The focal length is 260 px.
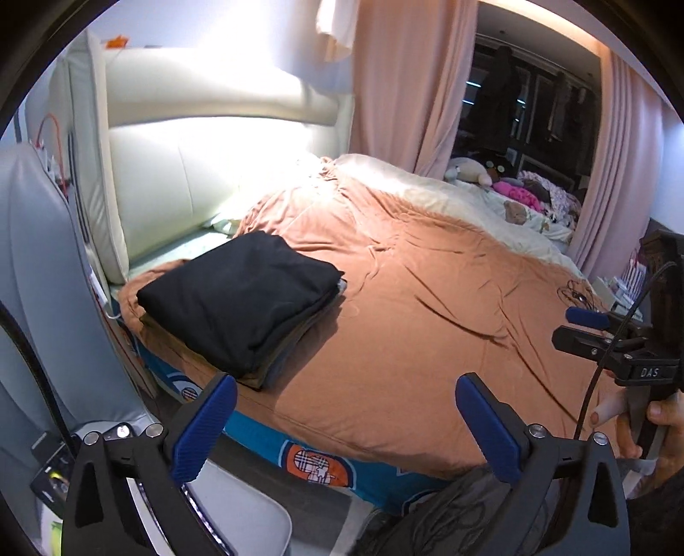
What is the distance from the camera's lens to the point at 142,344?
426mm

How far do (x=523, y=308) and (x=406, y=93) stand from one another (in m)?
1.560

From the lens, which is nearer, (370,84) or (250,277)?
(250,277)

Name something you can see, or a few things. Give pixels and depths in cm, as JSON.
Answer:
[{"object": "headboard", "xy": [193, 171], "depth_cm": 63.1}, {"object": "bed", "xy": [428, 320], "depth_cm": 57.4}]

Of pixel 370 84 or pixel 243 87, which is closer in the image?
pixel 243 87

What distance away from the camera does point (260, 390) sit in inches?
14.02

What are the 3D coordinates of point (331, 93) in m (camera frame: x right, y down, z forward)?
(-0.080, -1.294, 1.316)

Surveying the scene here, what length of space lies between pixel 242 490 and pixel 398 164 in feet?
6.186

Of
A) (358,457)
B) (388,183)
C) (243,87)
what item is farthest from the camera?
(388,183)

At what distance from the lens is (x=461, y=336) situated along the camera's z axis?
54.1 cm

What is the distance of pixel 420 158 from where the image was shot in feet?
5.139

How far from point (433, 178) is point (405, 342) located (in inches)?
51.10

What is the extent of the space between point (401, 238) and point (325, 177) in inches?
16.19

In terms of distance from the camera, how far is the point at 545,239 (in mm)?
1202

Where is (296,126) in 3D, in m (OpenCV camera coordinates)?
(-0.241, -0.853, 1.119)

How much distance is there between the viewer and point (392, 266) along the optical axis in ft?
2.551

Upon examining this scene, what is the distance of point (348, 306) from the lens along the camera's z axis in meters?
0.572

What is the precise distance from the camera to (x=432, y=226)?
1115mm
